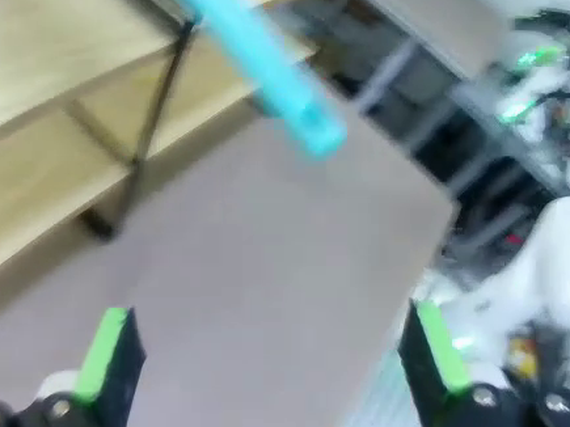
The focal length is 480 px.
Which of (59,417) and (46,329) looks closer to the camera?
(59,417)

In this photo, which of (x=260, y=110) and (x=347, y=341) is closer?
(x=347, y=341)

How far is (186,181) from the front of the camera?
0.77 meters

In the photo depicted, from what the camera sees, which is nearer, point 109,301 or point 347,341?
point 109,301

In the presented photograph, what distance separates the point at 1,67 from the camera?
281mm

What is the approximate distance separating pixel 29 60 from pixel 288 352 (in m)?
0.53

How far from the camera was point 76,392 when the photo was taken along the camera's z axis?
3.55 inches

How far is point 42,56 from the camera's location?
307 millimetres

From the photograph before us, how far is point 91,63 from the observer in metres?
0.33

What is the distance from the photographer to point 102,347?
0.350 feet

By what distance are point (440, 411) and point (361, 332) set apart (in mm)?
699

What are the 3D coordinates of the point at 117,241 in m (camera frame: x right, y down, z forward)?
(-0.235, 0.041, 0.638)

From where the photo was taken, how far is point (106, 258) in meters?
0.61

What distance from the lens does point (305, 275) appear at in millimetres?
787

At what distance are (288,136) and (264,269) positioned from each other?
0.35 metres

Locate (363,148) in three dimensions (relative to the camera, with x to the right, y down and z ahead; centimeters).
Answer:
(18.8, -15.2, 111.1)

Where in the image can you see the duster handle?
(252, 30)

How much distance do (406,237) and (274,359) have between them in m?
0.45
